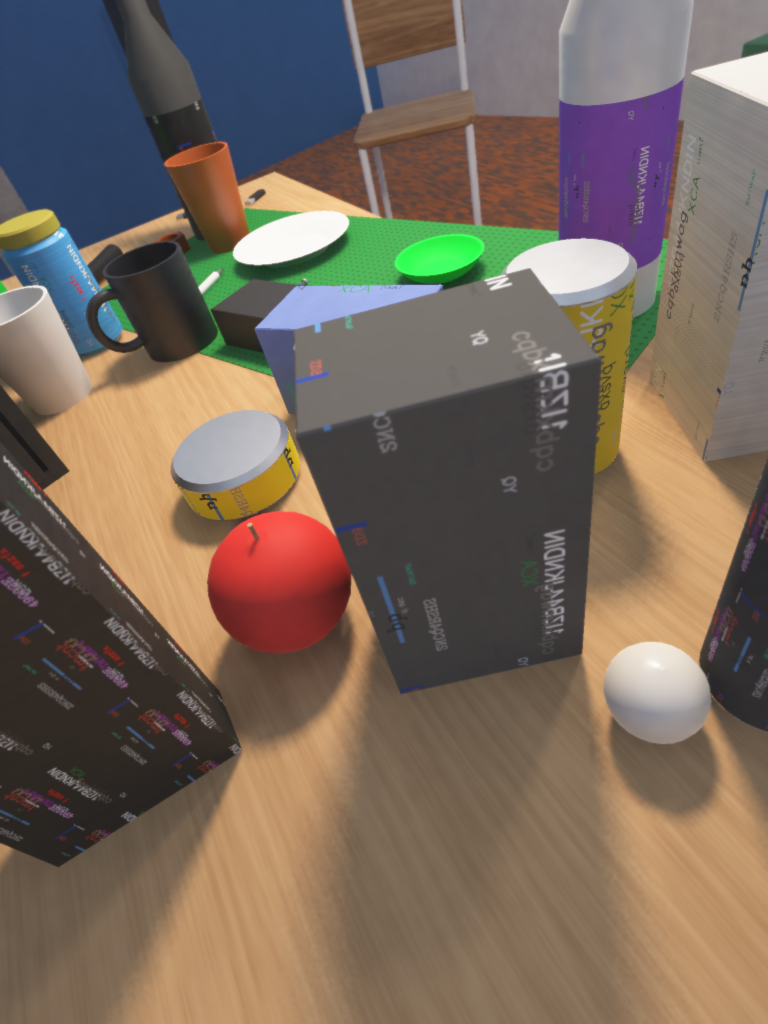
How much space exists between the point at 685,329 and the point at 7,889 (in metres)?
0.45

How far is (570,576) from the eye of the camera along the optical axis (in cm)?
23.1

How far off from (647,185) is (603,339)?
0.19 meters

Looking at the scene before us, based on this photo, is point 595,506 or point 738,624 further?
point 595,506

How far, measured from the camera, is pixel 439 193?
2828 mm

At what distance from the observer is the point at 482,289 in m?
0.20

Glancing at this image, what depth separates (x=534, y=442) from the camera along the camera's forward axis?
180 mm

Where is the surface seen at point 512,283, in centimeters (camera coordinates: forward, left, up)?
(20.2, -4.5, 8.0)

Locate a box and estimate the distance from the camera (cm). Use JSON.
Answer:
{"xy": [457, 472], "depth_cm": 18.5}

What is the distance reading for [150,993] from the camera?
0.22 metres

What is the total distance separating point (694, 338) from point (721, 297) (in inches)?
1.51

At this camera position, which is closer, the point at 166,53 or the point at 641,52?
the point at 641,52

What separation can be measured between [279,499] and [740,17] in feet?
10.83

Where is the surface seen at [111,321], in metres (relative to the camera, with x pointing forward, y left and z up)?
(0.623, 0.293, 0.205)

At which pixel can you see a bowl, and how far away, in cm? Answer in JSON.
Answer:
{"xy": [440, 258], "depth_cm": 59.9}

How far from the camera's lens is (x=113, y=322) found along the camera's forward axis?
62.6 cm

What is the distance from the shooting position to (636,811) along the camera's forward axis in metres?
0.23

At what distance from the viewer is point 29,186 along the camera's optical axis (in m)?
3.09

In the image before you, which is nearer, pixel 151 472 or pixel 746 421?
pixel 746 421
